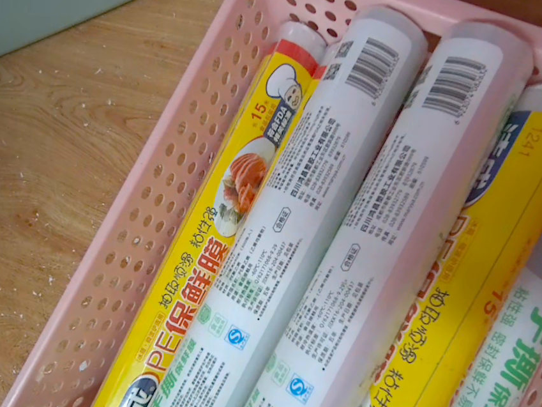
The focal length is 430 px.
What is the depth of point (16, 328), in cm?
36.5
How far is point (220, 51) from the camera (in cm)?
27.2
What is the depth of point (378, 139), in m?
0.24
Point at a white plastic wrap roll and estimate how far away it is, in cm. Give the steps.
Position in the image: (345, 323)
Opposite edges: (297, 308), (383, 354)
Apparent size = sqrt((383 - 297)**2 + (354 - 308)**2) = 98 px
Actual size ~ 4.6 cm
Depth = focal length * actual size / apparent size = 430 * 4.6 / 98 = 20.2 cm
